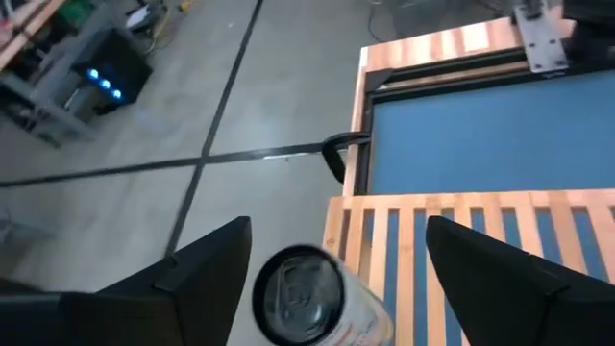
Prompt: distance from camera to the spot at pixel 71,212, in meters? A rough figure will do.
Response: About 2.28 m from the camera.

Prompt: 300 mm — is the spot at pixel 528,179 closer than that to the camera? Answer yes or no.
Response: No

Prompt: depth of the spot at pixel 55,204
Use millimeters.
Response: About 2437 mm from the camera.

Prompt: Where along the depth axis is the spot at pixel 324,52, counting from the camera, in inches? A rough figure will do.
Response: Close to 85 in.

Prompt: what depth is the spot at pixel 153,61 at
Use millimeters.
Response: 3174 mm, roughly.

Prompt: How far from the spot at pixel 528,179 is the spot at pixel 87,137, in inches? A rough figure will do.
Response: roughly 133 in

